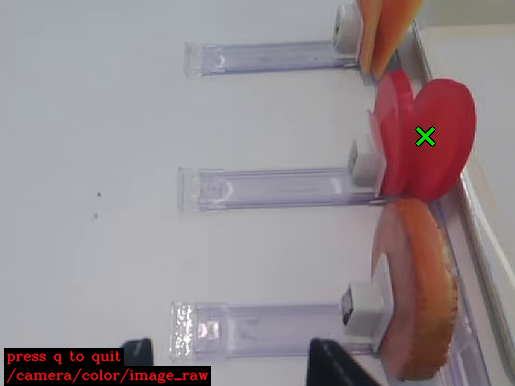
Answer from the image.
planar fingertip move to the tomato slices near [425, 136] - right 5 inches; up 0 inches
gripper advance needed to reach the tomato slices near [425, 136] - 9 inches
